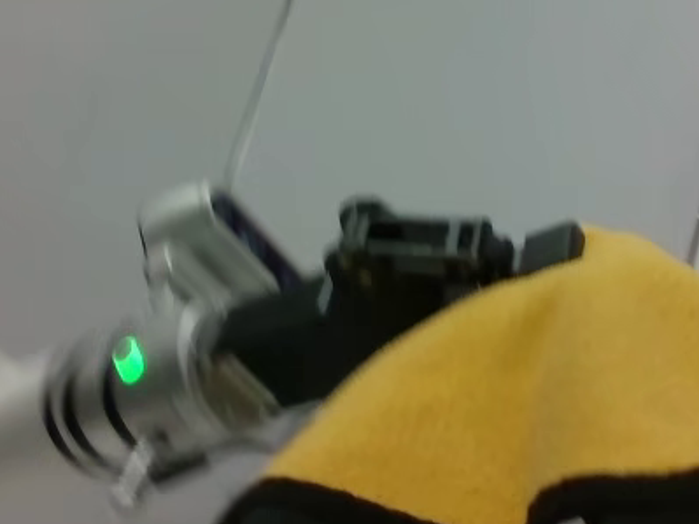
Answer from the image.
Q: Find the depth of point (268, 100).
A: 0.869 m
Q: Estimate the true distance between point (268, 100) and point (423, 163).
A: 0.140 m
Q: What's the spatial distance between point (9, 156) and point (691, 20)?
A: 0.591 m
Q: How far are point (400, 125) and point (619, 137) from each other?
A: 0.196 m
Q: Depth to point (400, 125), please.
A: 0.895 m
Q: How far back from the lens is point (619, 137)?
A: 0.921 m
